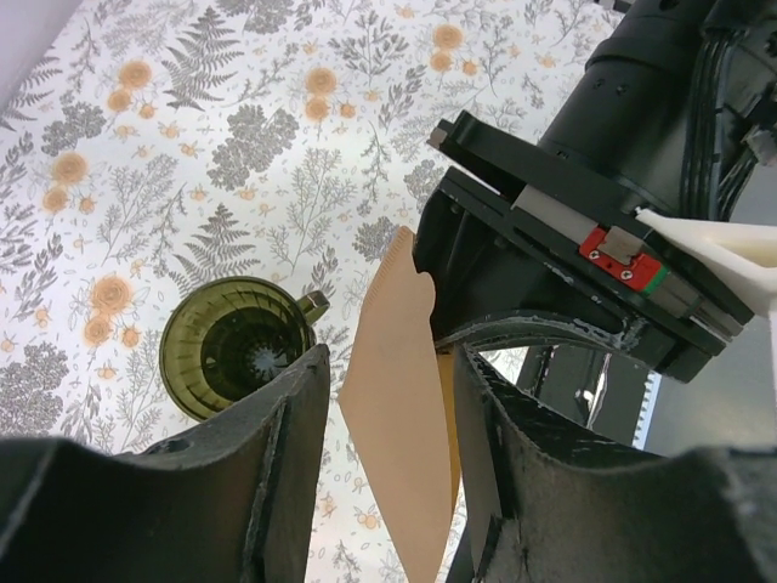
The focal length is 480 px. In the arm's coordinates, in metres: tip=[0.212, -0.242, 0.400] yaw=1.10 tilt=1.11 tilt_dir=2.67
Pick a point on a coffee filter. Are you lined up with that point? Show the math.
Coffee filter: pixel (395, 426)
Spot straight below the gripper: (393, 398)
Offset right in the image ≈ 0.002 m
Offset up in the image ≈ -0.024 m
Image right, in the arm's axes = (cos(yaw), sin(yaw)) = (cos(1.10), sin(1.10)) = (0.454, 0.891)
Image up, in the arm's axes = (-sin(yaw), cos(yaw)) = (-0.891, 0.454)
Move = offset right × image right + offset up × image up = 0.002 × (0.454, 0.891) + (-0.024) × (-0.891, 0.454) = (0.022, -0.009) m
Goal = tip + move = (0.212, -0.242) + (0.022, -0.009) = (0.234, -0.251) m
Length of the move = √(0.022² + (-0.009)²) = 0.024 m
Lined up (within 0.02 m)? 0.024 ≥ 0.02, so no
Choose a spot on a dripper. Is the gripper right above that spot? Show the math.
Dripper: pixel (237, 352)
Spot straight below the gripper: (393, 398)
Offset right in the image ≈ -0.127 m
Offset up in the image ≈ 0.031 m
Image right, in the arm's axes = (cos(yaw), sin(yaw)) = (cos(1.10), sin(1.10)) = (0.454, 0.891)
Image up, in the arm's axes = (-sin(yaw), cos(yaw)) = (-0.891, 0.454)
Move = offset right × image right + offset up × image up = -0.127 × (0.454, 0.891) + 0.031 × (-0.891, 0.454) = (-0.085, -0.099) m
Goal = tip + move = (0.212, -0.242) + (-0.085, -0.099) = (0.127, -0.341) m
Length of the move = √((-0.085)² + (-0.099)²) = 0.130 m
Lined up (within 0.02 m)? 0.130 ≥ 0.02, so no
